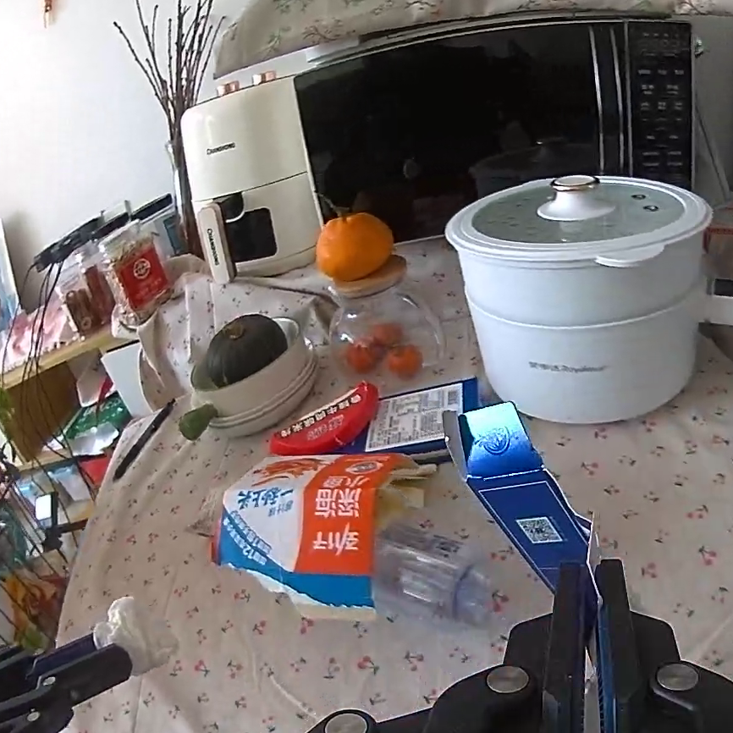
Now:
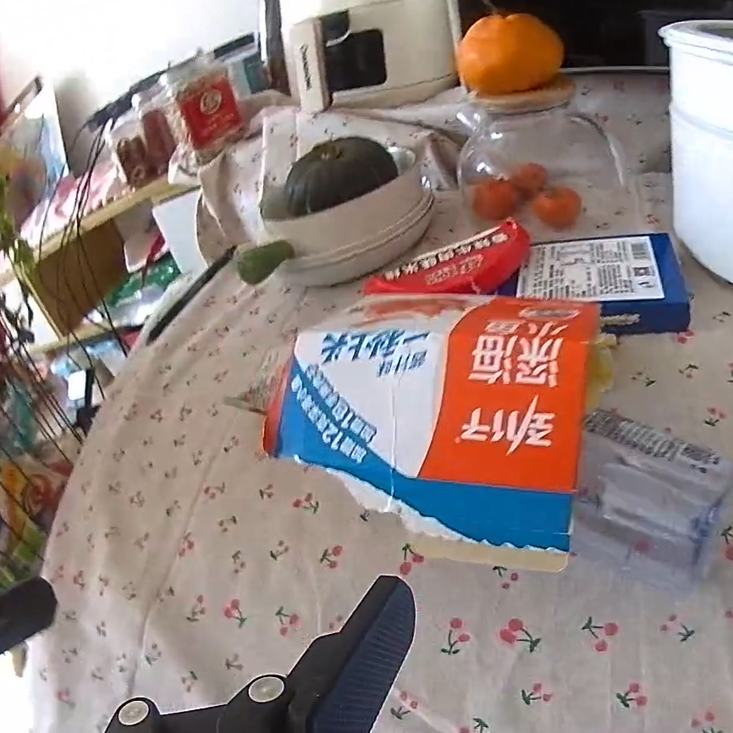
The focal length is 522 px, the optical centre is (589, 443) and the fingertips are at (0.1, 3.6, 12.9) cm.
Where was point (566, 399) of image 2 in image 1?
[364, 523]
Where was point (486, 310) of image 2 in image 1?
[329, 468]
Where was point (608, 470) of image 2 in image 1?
[403, 563]
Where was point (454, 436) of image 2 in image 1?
[310, 547]
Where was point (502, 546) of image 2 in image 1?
[340, 607]
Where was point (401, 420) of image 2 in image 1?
[283, 540]
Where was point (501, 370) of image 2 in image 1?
[330, 509]
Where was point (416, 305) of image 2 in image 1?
[291, 467]
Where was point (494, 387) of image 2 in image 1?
[327, 519]
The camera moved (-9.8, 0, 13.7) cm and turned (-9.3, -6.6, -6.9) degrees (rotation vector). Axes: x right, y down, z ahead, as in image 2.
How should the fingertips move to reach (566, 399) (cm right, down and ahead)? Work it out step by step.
Same point in image 1: (364, 523)
Lens distortion: too large to triangulate
Depth by eye ≈ 17.9 cm
Right of the camera = (x − centre x) × depth / focal length = (566 − 589) × 17.9 / 522 = -0.8 cm
Down from the camera = (y − centre y) × depth / focal length = (399 − 443) × 17.9 / 522 = -1.5 cm
From the fingertips = (right, down, depth) − fingertips = (-0.8, -1.5, 17.9) − (0.1, 3.6, 12.9) = (-0.9, -5.1, 5.0) cm
Between the fingers? no
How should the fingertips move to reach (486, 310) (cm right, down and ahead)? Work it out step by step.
Same point in image 1: (329, 468)
Lens distortion: too large to triangulate
Depth by eye ≈ 21.4 cm
Right of the camera ≈ -4.4 cm
Down from the camera ≈ -5.7 cm
From the fingertips = (right, down, depth) − fingertips = (-4.4, -5.7, 21.4) − (0.1, 3.6, 12.9) = (-4.5, -9.3, 8.5) cm
Between the fingers? no
